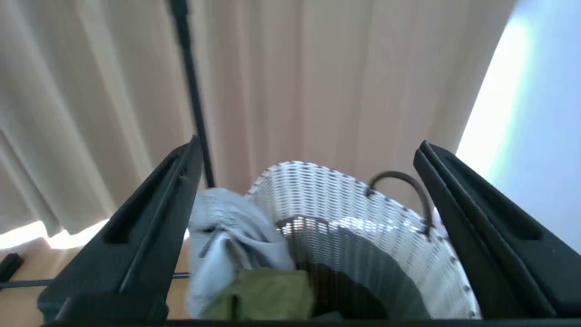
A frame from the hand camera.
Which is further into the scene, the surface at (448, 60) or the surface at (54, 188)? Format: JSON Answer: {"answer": "surface at (54, 188)"}
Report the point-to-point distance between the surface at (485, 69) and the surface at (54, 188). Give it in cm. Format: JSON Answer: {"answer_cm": 122.9}
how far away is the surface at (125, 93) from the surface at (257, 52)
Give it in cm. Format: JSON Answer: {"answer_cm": 36.0}
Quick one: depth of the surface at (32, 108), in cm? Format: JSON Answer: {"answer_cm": 74.5}
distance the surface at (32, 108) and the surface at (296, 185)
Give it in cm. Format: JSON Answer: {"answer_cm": 70.3}
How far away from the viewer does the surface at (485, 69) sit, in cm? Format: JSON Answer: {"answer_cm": 71.6}
